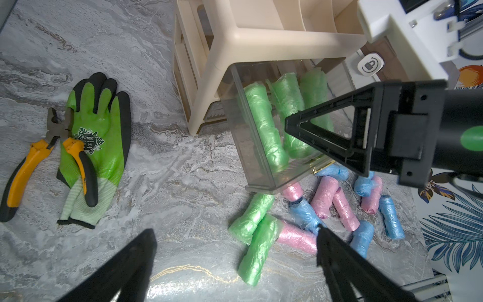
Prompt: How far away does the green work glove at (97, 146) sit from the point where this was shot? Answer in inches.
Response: 11.2

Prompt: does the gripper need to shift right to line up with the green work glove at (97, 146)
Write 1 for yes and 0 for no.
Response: 0

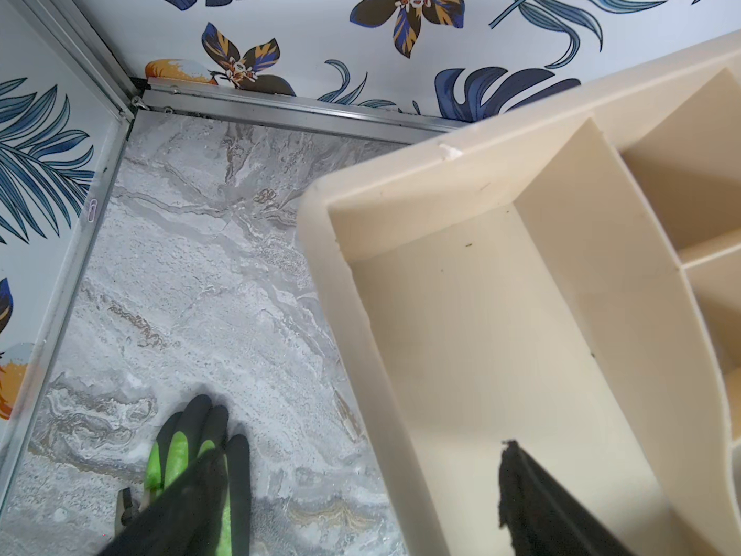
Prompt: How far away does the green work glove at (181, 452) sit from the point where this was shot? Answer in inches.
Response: 12.1

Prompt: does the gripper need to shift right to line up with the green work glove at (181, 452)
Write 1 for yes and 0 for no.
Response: 0

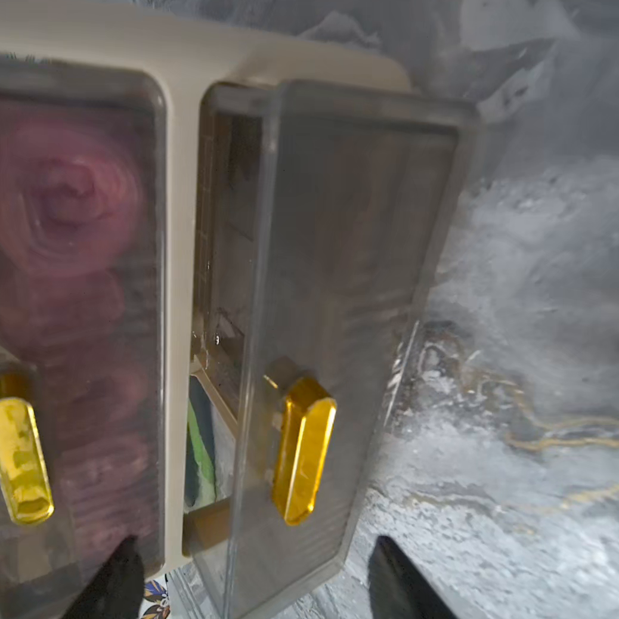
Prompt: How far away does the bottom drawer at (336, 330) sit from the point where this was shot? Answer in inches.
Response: 4.5

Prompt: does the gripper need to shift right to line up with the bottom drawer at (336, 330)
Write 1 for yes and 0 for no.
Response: 1

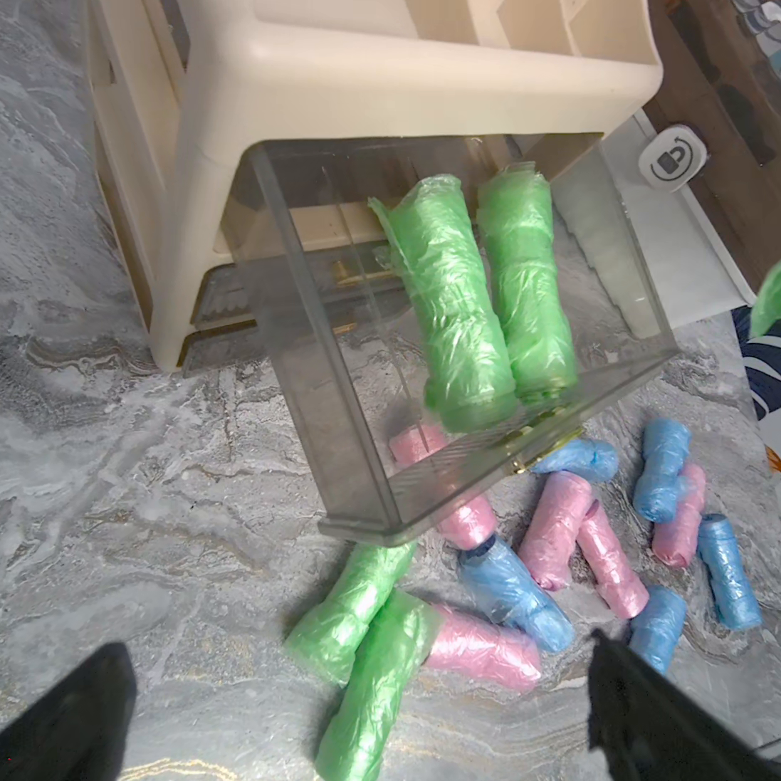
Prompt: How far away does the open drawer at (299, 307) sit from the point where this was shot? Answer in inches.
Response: 6.1

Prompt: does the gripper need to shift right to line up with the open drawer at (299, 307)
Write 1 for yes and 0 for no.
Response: 0

